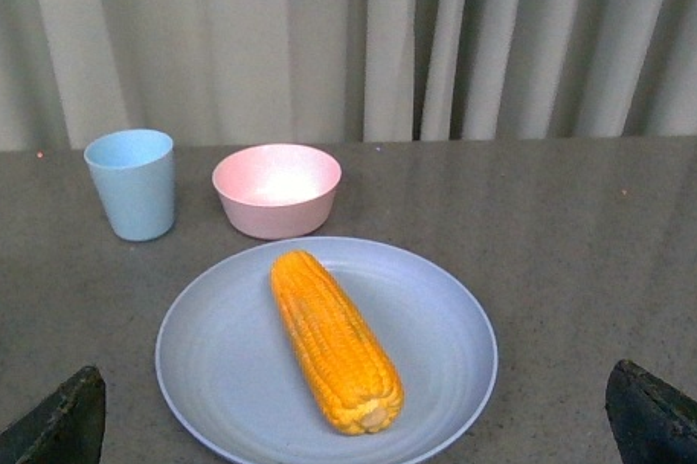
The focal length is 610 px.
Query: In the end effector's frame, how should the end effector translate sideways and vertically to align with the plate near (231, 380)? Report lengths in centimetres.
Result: 5.7 centimetres to the left, 20.9 centimetres down
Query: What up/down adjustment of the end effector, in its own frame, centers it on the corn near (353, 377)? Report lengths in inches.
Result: 6.7 inches down
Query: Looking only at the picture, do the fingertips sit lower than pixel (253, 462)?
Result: no
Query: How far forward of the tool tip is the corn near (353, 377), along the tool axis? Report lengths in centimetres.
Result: 18.7 centimetres
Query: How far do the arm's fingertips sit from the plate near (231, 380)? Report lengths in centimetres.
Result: 31.2 centimetres
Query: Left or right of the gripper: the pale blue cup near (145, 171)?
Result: left
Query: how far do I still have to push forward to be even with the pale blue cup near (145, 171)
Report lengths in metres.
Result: 0.392 metres
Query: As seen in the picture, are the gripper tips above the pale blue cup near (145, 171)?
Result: no
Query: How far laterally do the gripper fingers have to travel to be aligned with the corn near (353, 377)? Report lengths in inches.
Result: 0.8 inches to the right
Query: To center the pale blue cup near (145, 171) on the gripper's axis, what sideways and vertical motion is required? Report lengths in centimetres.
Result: 14.1 centimetres to the left, 13.2 centimetres down
